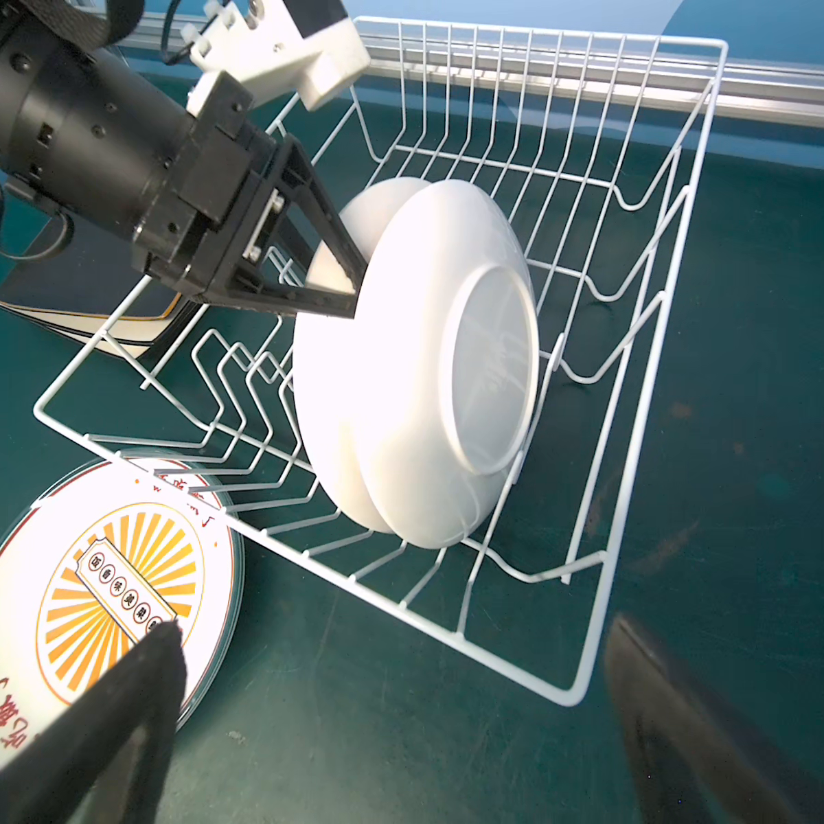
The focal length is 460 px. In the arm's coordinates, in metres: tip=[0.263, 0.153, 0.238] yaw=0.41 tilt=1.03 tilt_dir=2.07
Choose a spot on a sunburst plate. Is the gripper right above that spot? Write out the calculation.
Sunburst plate: pixel (101, 606)
Where the gripper would land: (435, 669)
Offset right in the image ~ -0.228 m
Offset up in the image ~ 0.038 m
Image right, in the arm's axes = (cos(yaw), sin(yaw)) = (cos(0.41), sin(0.41)) = (0.917, 0.399)
Image up, in the arm's axes = (-sin(yaw), cos(yaw)) = (-0.399, 0.917)
Move = offset right * image right + offset up * image up = -0.228 * (0.917, 0.399) + 0.038 * (-0.399, 0.917) = (-0.224, -0.056) m
Goal = tip + move = (0.263, 0.153) + (-0.224, -0.056) = (0.039, 0.097) m
Length of the move = sqrt((-0.224)**2 + (-0.056)**2) = 0.231 m
Lined up (within 0.02 m)? 0.231 >= 0.02, so no
